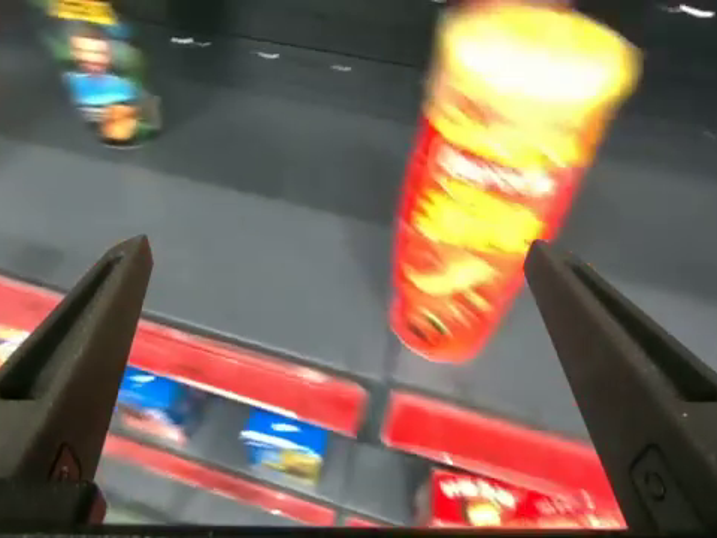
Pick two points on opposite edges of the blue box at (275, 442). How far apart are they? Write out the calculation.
True size ≈ 9.8 cm
Opposite edges: (241, 432), (322, 457)
Size in pixels = √((322 − 241)² + (457 − 432)²) = 85 px
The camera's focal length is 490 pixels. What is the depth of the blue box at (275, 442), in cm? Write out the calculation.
Depth = focal length × true size ÷ size in pixels = 490 × 9.8 ÷ 85 = 56.5 cm
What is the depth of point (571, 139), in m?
0.209
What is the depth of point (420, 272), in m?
0.297
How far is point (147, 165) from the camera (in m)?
0.443
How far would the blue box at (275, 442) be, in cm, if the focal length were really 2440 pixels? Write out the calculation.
Depth = focal length × true size ÷ size in pixels = 2440 × 9.8 ÷ 85 = 281.3 cm
